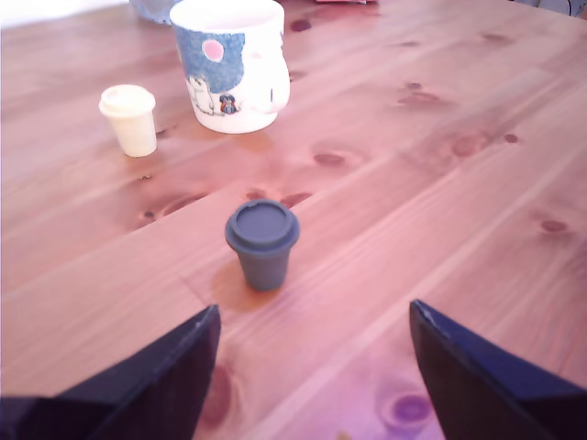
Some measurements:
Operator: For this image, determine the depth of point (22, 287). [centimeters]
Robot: about 22.2 cm
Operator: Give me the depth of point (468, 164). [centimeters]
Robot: about 30.7 cm
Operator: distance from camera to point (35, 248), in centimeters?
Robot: about 24.2 cm
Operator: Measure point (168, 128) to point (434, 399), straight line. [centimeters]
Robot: about 29.6 cm
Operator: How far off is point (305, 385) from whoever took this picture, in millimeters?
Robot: about 185 mm
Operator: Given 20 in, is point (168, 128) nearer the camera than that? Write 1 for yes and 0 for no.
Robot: 1
